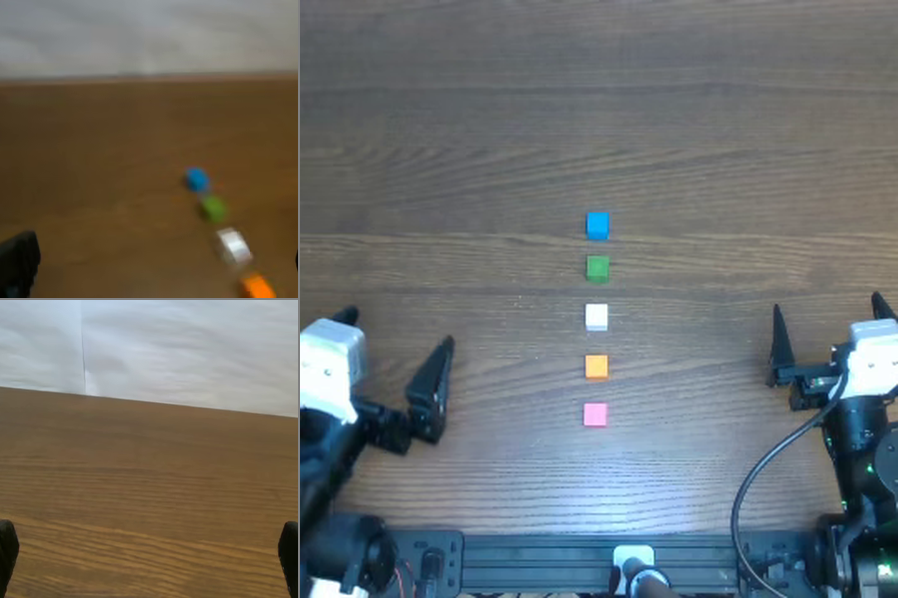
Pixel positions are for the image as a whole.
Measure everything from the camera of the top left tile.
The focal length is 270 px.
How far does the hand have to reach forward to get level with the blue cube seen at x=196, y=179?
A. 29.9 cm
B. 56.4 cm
A.
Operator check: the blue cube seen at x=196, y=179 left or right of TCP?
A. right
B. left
A.
